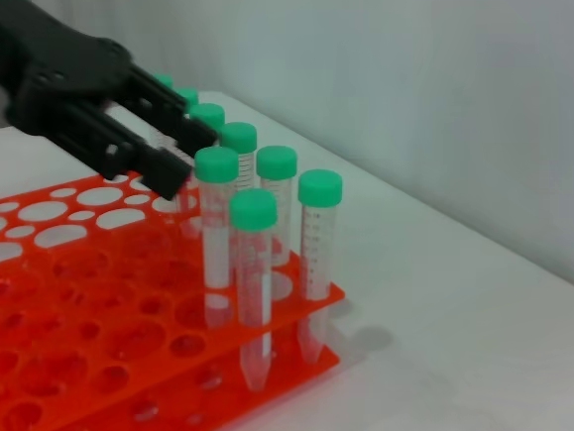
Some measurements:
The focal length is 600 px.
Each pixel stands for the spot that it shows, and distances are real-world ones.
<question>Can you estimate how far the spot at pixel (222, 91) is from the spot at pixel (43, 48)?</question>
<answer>51.5 centimetres.</answer>
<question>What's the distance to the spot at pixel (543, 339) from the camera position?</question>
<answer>38.5 centimetres.</answer>
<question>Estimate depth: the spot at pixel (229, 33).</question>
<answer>72.3 centimetres.</answer>
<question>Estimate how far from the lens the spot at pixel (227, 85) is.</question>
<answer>76.8 centimetres.</answer>
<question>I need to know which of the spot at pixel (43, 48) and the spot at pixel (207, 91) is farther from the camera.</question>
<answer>The spot at pixel (207, 91).</answer>
